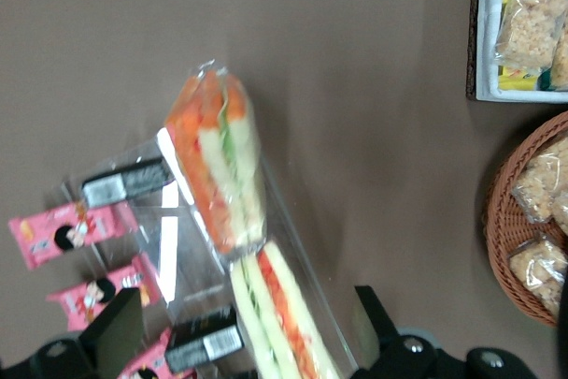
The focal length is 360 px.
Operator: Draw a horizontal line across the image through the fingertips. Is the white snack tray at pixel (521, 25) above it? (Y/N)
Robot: Y
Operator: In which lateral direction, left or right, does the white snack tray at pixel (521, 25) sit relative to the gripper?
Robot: right
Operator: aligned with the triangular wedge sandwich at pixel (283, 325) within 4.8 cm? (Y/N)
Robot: N
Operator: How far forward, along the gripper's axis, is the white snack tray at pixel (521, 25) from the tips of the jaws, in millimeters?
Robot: ~283 mm
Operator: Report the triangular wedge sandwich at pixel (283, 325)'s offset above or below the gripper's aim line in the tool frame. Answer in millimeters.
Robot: 84 mm down
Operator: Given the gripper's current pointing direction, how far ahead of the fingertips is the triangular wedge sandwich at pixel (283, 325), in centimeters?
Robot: ~11 cm
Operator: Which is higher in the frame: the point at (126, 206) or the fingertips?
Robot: the point at (126, 206)
